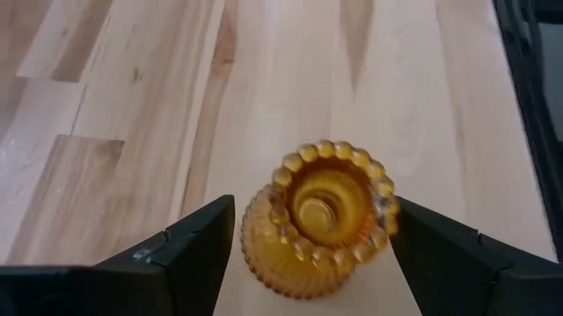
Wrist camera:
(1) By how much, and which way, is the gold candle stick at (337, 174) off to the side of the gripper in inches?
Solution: right 0.3 in
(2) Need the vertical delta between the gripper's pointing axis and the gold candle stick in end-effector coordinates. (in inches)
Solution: up 0.7 in
